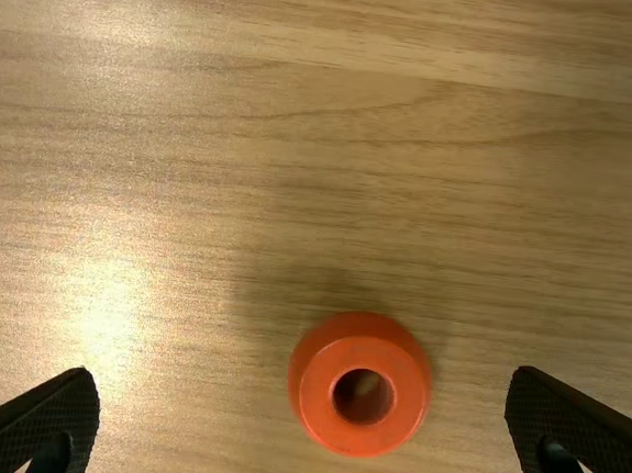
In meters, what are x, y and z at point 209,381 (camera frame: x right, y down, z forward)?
(-0.036, 0.049, 0.142)

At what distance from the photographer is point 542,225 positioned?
0.449ft

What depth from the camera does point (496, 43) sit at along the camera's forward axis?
0.432ft

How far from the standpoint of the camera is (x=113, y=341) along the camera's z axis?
141 millimetres

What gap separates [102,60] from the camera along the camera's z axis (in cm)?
13.1

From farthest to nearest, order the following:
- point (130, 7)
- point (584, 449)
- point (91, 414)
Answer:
point (130, 7) > point (91, 414) > point (584, 449)

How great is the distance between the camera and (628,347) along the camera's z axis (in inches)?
5.55

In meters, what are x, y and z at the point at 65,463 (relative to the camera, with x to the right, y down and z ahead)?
(-0.050, 0.045, 0.082)

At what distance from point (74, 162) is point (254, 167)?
0.194 feet

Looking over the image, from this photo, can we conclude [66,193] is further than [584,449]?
Yes

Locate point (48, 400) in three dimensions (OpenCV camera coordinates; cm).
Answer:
(-5.0, 3.1, 7.7)

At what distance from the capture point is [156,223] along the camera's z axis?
13.7 cm

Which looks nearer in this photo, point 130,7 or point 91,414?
point 91,414

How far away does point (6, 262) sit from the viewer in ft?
0.452

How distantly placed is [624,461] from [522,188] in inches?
3.54

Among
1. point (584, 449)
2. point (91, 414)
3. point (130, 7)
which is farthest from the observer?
point (130, 7)

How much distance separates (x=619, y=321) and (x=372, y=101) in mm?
106

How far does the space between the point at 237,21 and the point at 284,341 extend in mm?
103

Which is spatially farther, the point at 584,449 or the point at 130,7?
the point at 130,7

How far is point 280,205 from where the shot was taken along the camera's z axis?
136 millimetres

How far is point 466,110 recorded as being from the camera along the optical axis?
13.4cm

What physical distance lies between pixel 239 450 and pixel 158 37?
0.138 meters

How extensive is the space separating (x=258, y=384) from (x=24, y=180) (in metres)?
0.103
